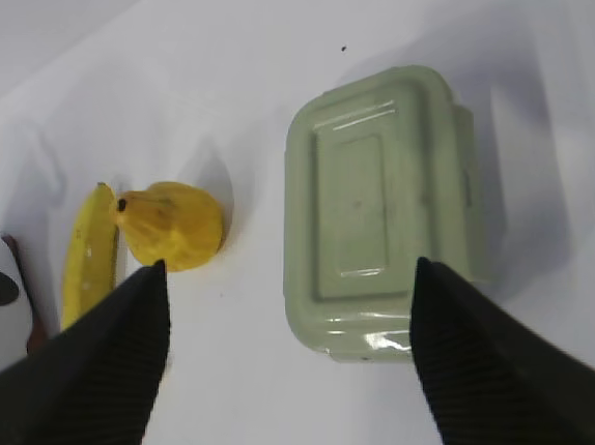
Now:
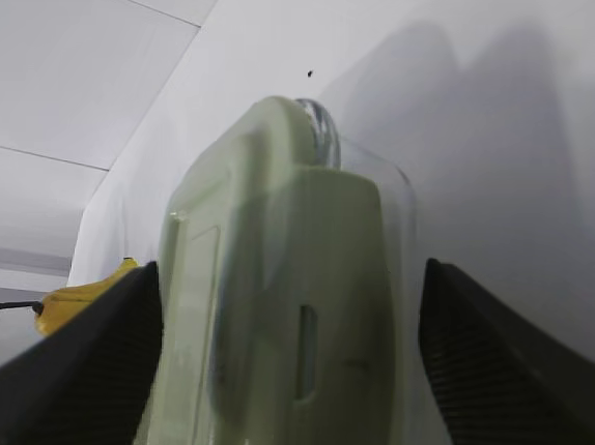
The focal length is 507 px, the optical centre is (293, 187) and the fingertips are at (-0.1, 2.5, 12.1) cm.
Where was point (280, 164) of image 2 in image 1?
[438, 101]
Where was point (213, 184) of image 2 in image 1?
[362, 111]
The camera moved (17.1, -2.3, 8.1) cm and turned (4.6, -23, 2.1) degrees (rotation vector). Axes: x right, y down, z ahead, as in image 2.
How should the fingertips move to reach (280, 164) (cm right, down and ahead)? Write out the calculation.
Match in image 1: (438, 101)
Lens distortion: small
With the camera's turn undone = (438, 101) rotated by (-4.6, 23, -2.1) degrees = (695, 117)
Disparity in x = 695 − 280 = 415 px
Pixels from centre = 695 − 293 = 402 px
Depth = (focal length × move right − pixels from centre × move ahead) ÷ disparity = (507 × 17.1 − 402 × 8.1) ÷ 415 = (8669.7 − 3256.2) ÷ 415 = 5413.5 ÷ 415 = 13.0 cm
Right of the camera = (x − centre x) × depth ÷ focal length = (280 − 293) × 13.0 ÷ 507 = -0.3 cm
Down from the camera = (y − centre y) × depth ÷ focal length = (164 − 187) × 13.0 ÷ 507 = -0.6 cm
Offset = (right, down, depth) − fingertips = (-0.3, -0.6, 13.0) − (-0.1, 2.5, 12.1) = (-0.2, -3.1, 0.9) cm
Is that point where the fingertips would close? no
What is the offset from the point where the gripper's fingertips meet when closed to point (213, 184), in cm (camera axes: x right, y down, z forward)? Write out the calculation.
Match in image 1: (362, 111)
Lens distortion: small
With the camera's turn undone = (362, 111) rotated by (-4.6, 23, -2.1) degrees = (590, 138)
Disparity in x = 590 − 213 = 377 px
Pixels from centre = 590 − 293 = 297 px
Depth = (focal length × move right − pixels from centre × move ahead) ÷ disparity = (507 × 17.1 − 297 × 8.1) ÷ 377 = (8669.7 − 2405.7) ÷ 377 = 6264 ÷ 377 = 16.6 cm
Right of the camera = (x − centre x) × depth ÷ focal length = (213 − 293) × 16.6 ÷ 507 = -2.6 cm
Down from the camera = (y − centre y) × depth ÷ focal length = (184 − 187) × 16.6 ÷ 507 = -0.1 cm
Offset = (right, down, depth) − fingertips = (-2.6, -0.1, 16.6) − (-0.1, 2.5, 12.1) = (-2.5, -2.6, 4.5) cm
Is that point where the fingertips would close? no
